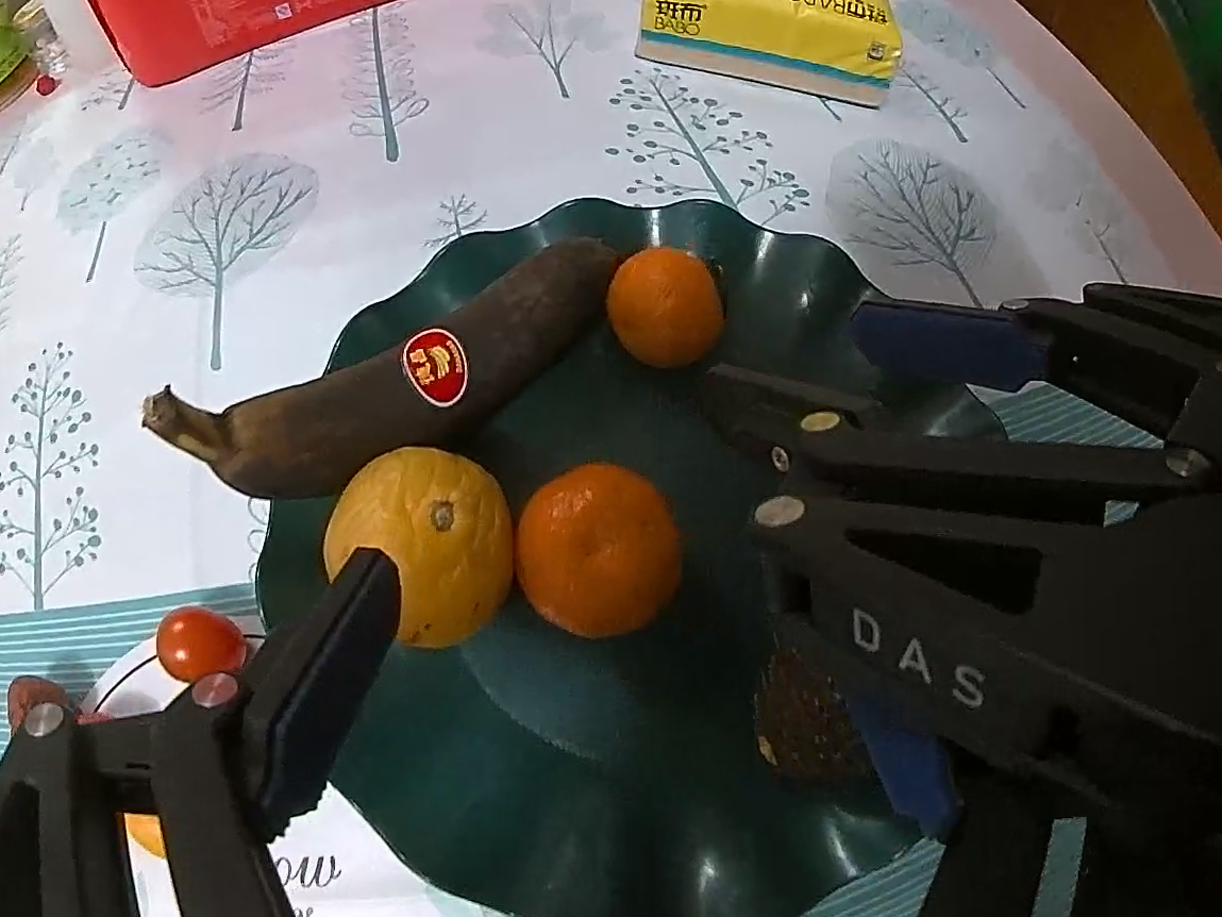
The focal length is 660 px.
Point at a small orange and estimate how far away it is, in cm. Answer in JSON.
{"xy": [600, 539], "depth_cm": 16.0}
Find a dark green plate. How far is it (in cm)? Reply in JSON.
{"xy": [582, 788], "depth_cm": 16.2}
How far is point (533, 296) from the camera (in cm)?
20.2
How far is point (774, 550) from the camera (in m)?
0.08
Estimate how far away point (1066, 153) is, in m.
0.31
